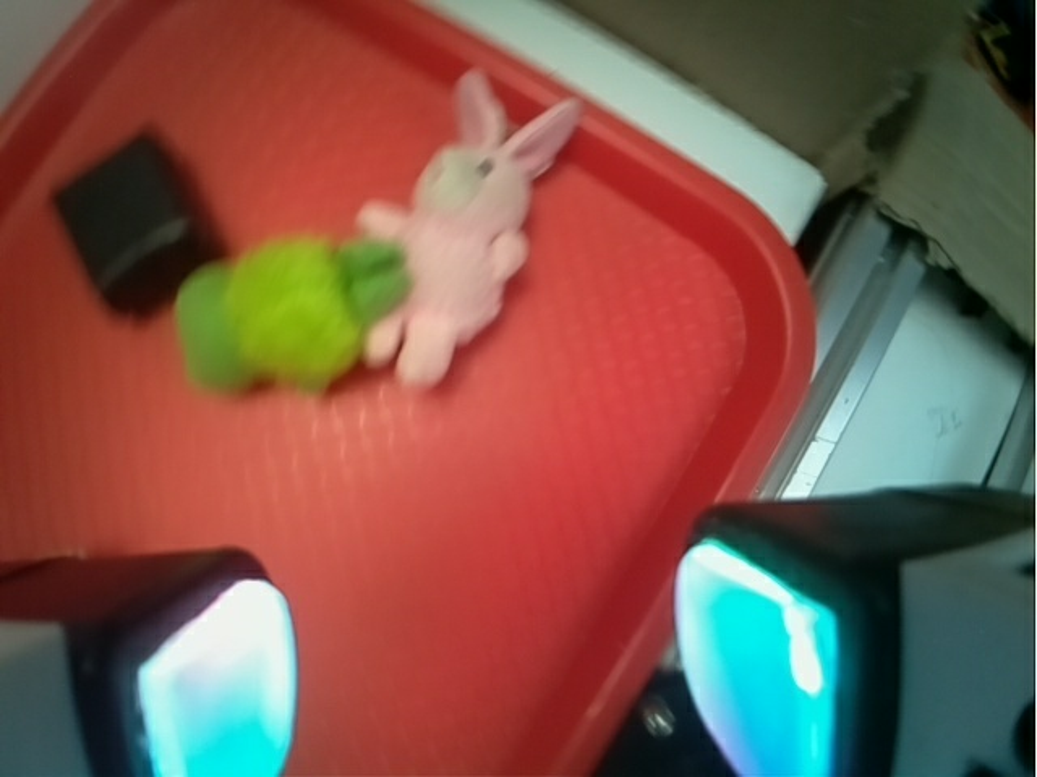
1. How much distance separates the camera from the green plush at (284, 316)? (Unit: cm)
It's roughly 14.3 cm from the lens.
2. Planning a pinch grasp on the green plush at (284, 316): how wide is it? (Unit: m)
0.042 m wide.
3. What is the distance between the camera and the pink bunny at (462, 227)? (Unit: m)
Somewhere near 0.155 m.
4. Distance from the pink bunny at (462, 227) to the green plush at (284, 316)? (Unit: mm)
roughly 56 mm
